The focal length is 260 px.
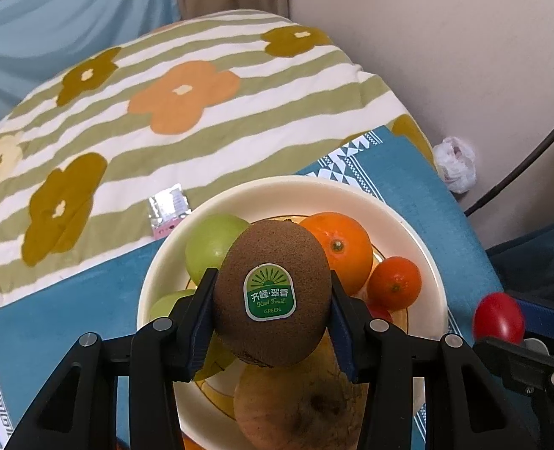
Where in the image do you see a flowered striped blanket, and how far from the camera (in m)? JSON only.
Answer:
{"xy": [171, 93], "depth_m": 0.548}

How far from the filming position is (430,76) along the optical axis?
0.564 m

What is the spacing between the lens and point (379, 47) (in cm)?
66.4

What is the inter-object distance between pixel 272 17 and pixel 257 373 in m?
1.110

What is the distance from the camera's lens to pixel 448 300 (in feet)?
0.570

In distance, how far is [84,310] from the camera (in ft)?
0.557

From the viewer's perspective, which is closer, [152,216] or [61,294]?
[61,294]

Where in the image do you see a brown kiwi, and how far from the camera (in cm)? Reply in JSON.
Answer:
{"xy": [271, 288], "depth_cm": 8.7}

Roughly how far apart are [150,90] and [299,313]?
68.9cm

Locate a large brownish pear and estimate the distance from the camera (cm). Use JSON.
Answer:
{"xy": [299, 411], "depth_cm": 9.2}

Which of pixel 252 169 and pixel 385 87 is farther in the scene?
pixel 385 87

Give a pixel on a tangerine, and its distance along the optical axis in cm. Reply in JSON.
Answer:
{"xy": [394, 284], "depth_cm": 14.9}

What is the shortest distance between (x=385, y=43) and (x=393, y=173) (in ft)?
2.341

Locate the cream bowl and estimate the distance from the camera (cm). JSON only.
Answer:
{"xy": [421, 246], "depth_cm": 16.0}

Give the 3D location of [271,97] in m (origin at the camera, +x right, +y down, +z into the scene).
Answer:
(-0.012, -0.286, 0.538)

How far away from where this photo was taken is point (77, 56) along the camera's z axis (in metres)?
0.772

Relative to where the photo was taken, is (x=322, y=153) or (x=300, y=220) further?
(x=322, y=153)

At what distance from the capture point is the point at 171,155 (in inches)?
18.85

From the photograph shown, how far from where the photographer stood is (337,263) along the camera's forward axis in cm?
14.2

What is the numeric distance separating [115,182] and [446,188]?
1.741 ft

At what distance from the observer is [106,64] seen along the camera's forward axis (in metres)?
0.615

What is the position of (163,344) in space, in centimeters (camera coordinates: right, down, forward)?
(-3.4, 3.7, 6.9)

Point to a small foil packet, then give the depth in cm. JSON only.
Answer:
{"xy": [168, 208], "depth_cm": 41.9}
